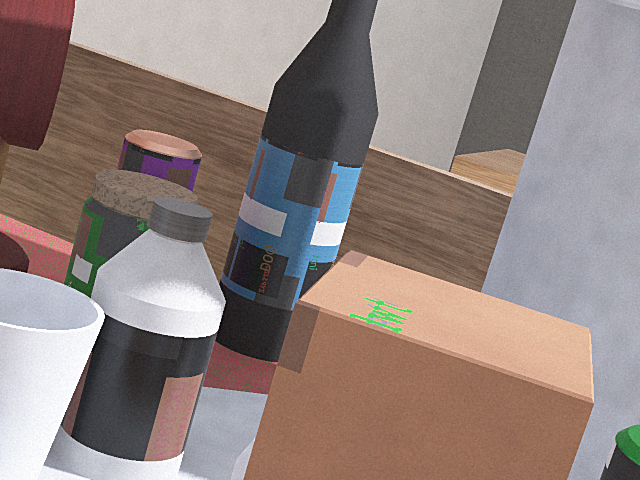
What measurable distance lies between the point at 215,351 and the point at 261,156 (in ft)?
0.46

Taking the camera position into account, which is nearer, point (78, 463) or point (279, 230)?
point (78, 463)

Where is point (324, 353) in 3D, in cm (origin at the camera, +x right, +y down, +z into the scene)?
(0.1, 2.7, 28.9)

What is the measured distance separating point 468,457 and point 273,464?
47 mm

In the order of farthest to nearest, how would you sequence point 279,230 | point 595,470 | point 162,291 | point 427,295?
point 279,230 → point 595,470 → point 162,291 → point 427,295

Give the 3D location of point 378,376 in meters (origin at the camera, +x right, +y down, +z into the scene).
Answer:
(0.014, 0.032, 0.287)

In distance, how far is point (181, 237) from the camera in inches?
23.46

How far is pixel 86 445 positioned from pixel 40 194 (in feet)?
2.07

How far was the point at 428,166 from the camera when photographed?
3.461 ft

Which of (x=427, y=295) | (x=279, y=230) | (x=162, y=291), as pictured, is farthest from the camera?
(x=279, y=230)

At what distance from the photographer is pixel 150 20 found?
3.70 meters

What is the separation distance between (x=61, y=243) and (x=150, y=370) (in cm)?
43.8

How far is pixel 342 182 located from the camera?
0.85 m

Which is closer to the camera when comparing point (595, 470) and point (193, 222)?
point (193, 222)

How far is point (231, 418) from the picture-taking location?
73.2 cm

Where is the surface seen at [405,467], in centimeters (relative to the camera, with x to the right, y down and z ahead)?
(2.0, 5.4, 29.0)

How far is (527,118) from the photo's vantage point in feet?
14.12

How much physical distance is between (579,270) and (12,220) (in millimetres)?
511

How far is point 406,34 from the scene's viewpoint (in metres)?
4.26

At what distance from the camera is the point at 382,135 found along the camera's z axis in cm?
435.8

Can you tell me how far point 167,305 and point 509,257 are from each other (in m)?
0.29

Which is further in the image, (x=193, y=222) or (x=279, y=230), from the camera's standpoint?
(x=279, y=230)

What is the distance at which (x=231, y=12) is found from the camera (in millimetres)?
3848
